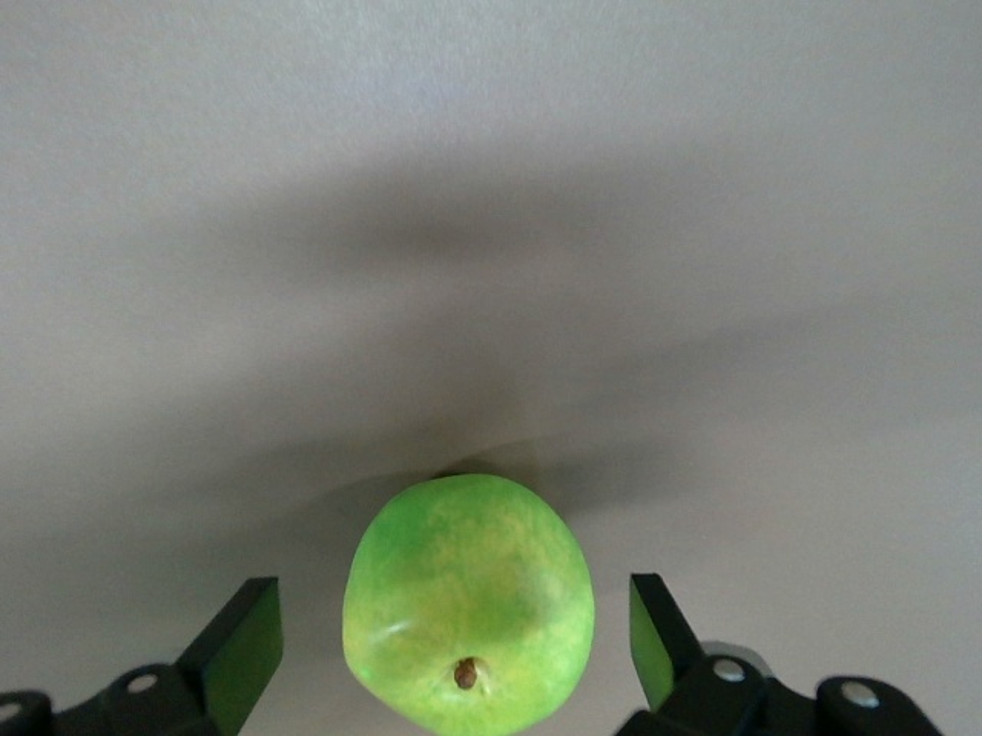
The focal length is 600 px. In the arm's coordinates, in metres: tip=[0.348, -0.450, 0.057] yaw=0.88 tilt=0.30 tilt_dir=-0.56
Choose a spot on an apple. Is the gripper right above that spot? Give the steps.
Apple: at (467, 600)
Going straight down, the gripper lands at: (456, 554)
Error right in the image ≈ 0.003 m
Error up in the image ≈ -0.008 m
Image right, in the arm's axes = (cos(yaw), sin(yaw)) = (cos(0.88), sin(0.88)) = (0.637, 0.771)
Image up, in the arm's axes = (-sin(yaw), cos(yaw)) = (-0.771, 0.637)
Move = error right × image right + error up × image up = 0.003 × (0.637, 0.771) + (-0.008) × (-0.771, 0.637) = (0.008, -0.003) m
Target = tip + move = (0.348, -0.450) + (0.008, -0.003) = (0.356, -0.453) m
Length of the move = √(0.008² + (-0.003)²) = 0.009 m
Lined up (within 0.02 m)? 0.009 < 0.02, so yes
